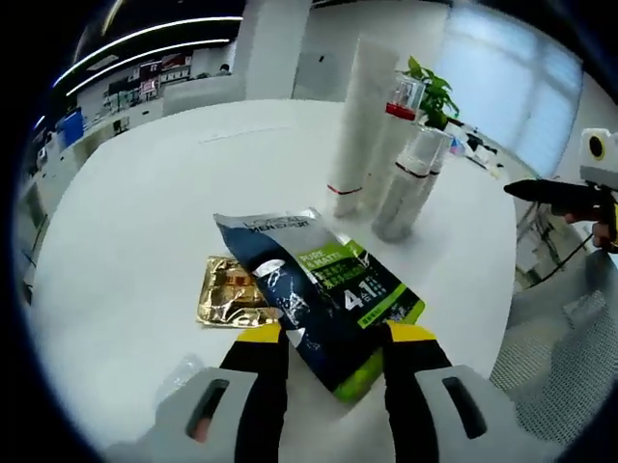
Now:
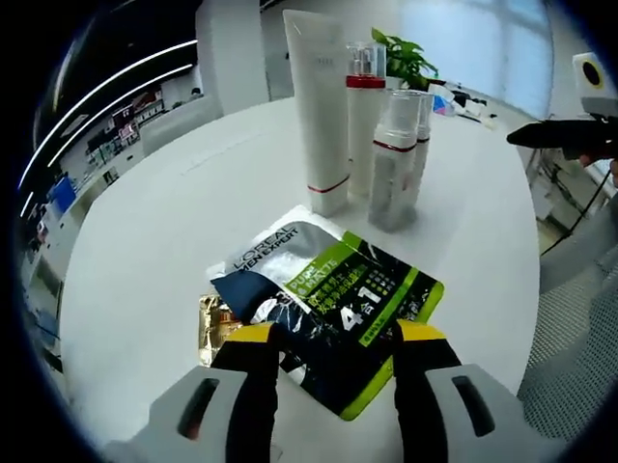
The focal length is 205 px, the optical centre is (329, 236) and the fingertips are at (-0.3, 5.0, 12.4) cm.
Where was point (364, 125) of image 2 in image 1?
[389, 148]
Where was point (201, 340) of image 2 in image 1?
[202, 296]
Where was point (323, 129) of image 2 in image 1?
[358, 144]
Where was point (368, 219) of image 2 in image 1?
[371, 227]
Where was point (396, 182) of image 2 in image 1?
[404, 202]
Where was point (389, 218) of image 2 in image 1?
[390, 230]
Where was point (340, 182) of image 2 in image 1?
[355, 190]
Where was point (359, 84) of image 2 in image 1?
[394, 112]
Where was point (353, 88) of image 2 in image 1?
[389, 114]
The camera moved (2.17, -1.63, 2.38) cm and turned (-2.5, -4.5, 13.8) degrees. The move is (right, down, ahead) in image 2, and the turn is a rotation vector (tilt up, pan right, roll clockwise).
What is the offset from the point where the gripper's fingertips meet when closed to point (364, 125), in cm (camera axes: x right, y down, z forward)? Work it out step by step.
Match in image 1: (389, 148)
Lens distortion: large, but it has little effect on this depth
Without the rotation = (389, 148) rotated by (2.5, 4.5, -13.8) degrees = (383, 121)
Parallax in x = 383 - 364 = 19 px
Pixels from centre = 383 - 329 = 54 px
Depth = (focal length * move right - pixels from centre * move ahead) / parallax = (205 * 2.17 - 54 * 2.38) / 19 = (444.85 - 128.52) / 19 = 316.33 / 19 = 16.6 cm
Right of the camera ~ 3.2 cm
Down from the camera ~ -10.2 cm
Offset = (right, down, depth) - fingertips = (3.2, -10.2, 16.6) - (-0.3, 5.0, 12.4) = (3.5, -15.2, 4.2) cm
If I closed now, would that point be between the fingertips? no
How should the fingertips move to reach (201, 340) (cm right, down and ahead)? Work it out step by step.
Match in image 1: (202, 296)
Lens distortion: too large to triangulate
Depth by eye ~ 11.6 cm
Right of the camera ~ -9.5 cm
Down from the camera ~ 7.7 cm
Offset = (right, down, depth) - fingertips = (-9.5, 7.7, 11.6) - (-0.3, 5.0, 12.4) = (-9.2, 2.7, -0.8) cm
If I closed now, would that point be between the fingertips? no
